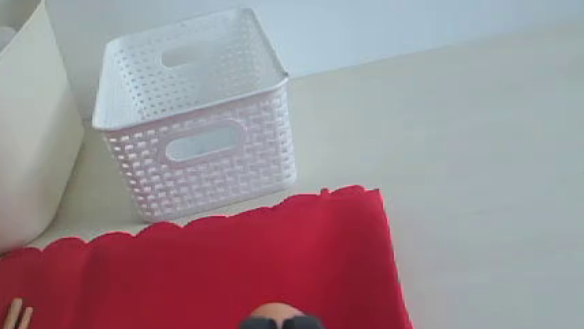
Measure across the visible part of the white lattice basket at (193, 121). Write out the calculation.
Real span ≈ 13.0 cm
Edge pixels: (106, 138), (285, 92)
Span in the image = √((285 − 106)² + (138 − 92)²) = 185 px
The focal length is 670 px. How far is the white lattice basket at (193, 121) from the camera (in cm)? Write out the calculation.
Distance = focal length × real span / span in the image = 670 × 13.0 / 185 = 47.1 cm
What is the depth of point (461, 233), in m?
0.435
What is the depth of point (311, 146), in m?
0.571
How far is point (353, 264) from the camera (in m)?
0.418
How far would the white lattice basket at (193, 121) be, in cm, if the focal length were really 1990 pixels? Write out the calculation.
Distance = focal length × real span / span in the image = 1990 × 13.0 / 185 = 139.8 cm
